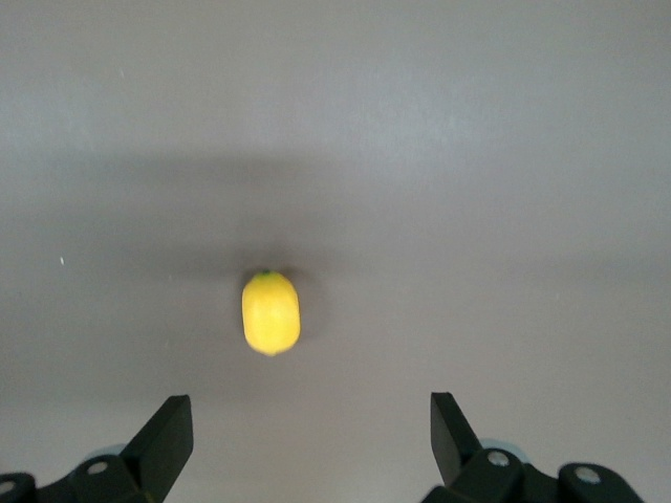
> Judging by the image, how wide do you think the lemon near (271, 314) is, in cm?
That'd be about 6 centimeters.
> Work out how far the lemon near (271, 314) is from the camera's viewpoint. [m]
The camera is 0.41 meters from the lemon near (271, 314).
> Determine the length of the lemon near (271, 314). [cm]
It's 9 centimeters long.
